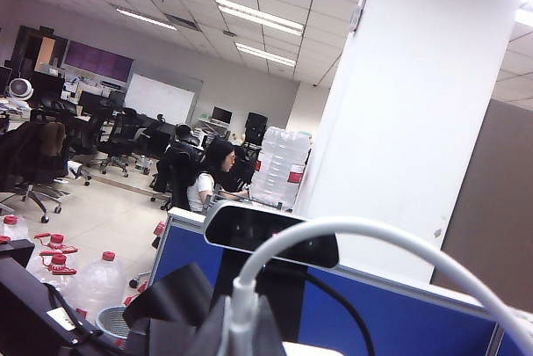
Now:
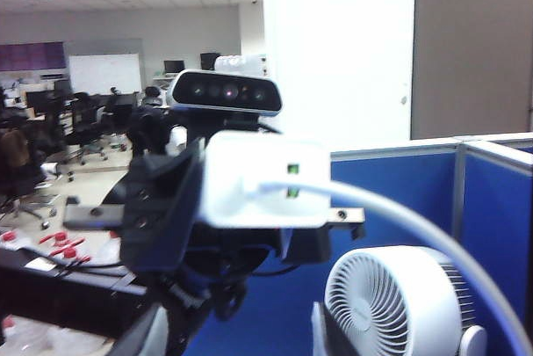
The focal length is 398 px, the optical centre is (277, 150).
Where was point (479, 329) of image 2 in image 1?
out of view
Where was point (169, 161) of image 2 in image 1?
moved
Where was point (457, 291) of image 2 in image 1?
out of view
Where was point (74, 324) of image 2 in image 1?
moved
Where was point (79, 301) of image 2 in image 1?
moved
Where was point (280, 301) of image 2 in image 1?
out of view
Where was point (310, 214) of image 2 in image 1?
out of view
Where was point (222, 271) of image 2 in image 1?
out of view
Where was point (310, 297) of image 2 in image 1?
out of view
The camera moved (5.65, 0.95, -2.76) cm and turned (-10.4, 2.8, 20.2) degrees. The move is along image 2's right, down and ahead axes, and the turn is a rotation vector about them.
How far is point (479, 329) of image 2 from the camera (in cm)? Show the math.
Match in image 1: out of view, so can't triangulate
Depth ≈ 56.1 cm
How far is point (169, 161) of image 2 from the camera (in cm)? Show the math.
Match in image 1: it moved, so can't triangulate
Depth ≈ 18.4 cm
